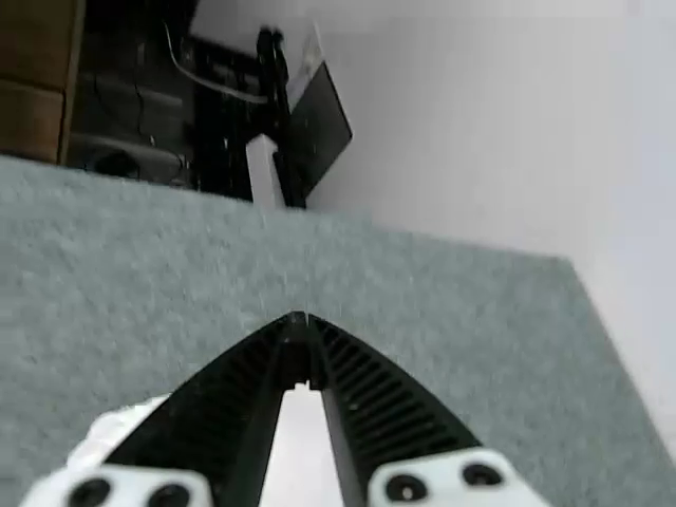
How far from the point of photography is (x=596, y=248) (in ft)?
1.77

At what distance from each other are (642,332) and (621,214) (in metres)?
0.12

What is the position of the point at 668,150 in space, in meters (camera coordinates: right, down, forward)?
(0.334, -0.095, 0.469)

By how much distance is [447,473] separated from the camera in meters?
0.07

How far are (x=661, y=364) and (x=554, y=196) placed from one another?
212mm

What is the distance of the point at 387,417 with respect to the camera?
92 millimetres

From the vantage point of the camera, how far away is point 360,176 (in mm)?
915

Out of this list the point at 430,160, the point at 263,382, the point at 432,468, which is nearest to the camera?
the point at 432,468

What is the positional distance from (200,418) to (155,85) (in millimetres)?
1333

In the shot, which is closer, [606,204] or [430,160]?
[606,204]

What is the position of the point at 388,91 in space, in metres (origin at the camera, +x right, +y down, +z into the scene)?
(0.110, -0.273, 0.841)

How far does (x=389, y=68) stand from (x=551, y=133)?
1.151 ft

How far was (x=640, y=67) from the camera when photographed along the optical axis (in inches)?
19.16

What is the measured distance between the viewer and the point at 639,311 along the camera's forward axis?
19.80 inches

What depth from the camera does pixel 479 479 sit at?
76mm

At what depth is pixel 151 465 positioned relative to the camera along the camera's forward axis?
79 millimetres

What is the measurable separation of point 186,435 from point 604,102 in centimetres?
57.8

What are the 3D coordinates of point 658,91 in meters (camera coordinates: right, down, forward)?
(0.328, -0.154, 0.473)

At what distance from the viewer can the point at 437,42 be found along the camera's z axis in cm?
73.2

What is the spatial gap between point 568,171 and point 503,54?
0.18 meters

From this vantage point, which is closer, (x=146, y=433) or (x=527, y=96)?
(x=146, y=433)

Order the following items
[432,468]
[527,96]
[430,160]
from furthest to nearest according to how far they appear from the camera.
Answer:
[430,160] → [527,96] → [432,468]

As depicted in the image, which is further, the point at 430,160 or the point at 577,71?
the point at 430,160
